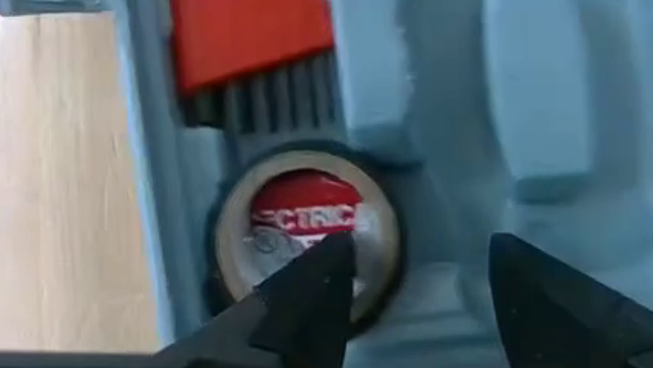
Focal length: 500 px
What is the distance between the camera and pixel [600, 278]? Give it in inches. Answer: 4.3in
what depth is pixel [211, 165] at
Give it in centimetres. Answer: 11.3cm
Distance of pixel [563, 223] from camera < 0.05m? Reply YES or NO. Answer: NO
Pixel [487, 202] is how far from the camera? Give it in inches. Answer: 4.4in
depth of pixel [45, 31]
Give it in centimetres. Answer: 13.5cm
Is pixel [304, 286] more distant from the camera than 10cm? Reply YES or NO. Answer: NO
